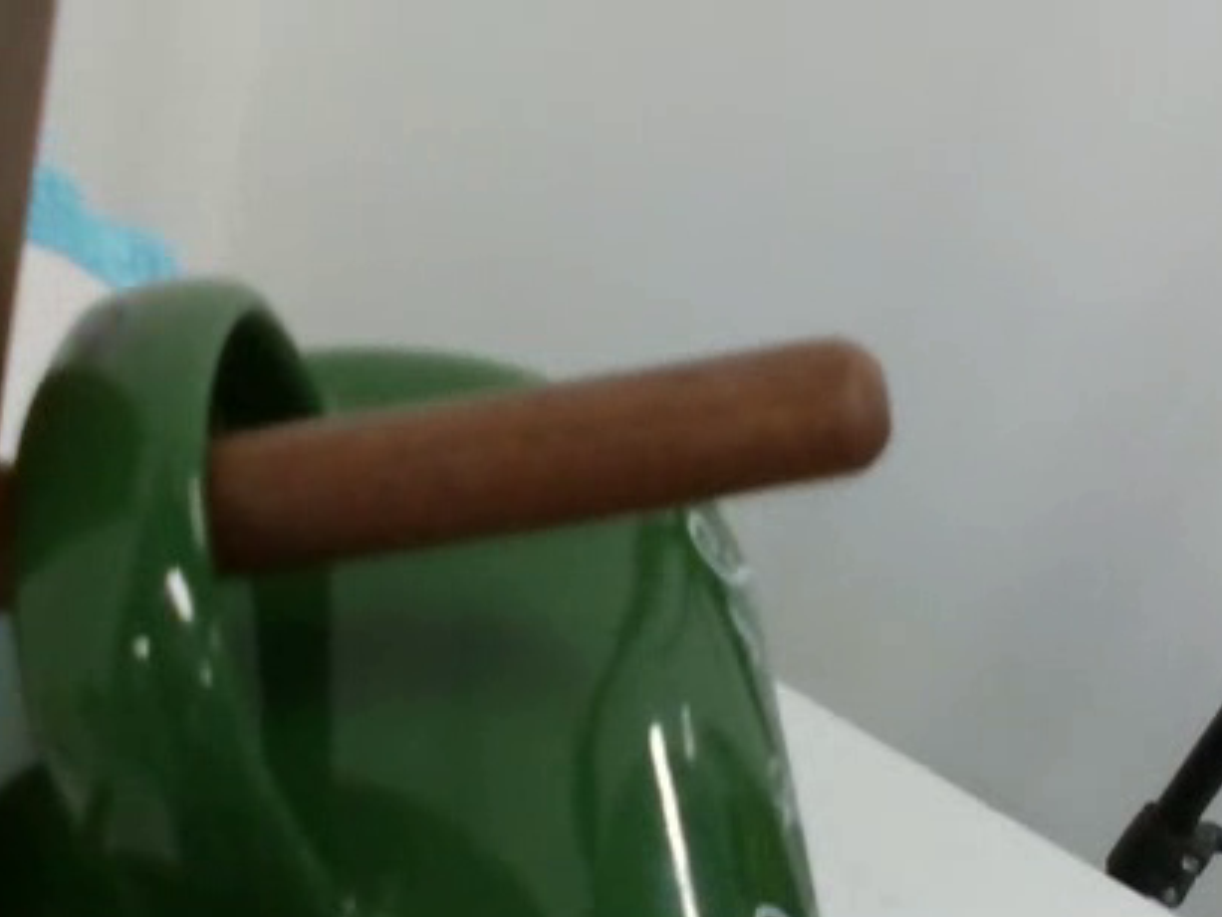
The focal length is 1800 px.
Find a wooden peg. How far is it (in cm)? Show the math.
Position in the image: (542, 449)
Endpoints: (211, 508), (886, 401)
Span in the image = √((886 − 211)² + (508 − 401)²) = 683 px
True span ≈ 4.5 cm
Depth = focal length × true span ÷ span in the image = 1800 × 4.5 ÷ 683 = 11.9 cm
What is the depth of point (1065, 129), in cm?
83.2
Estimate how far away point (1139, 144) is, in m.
0.829
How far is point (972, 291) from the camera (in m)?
0.886
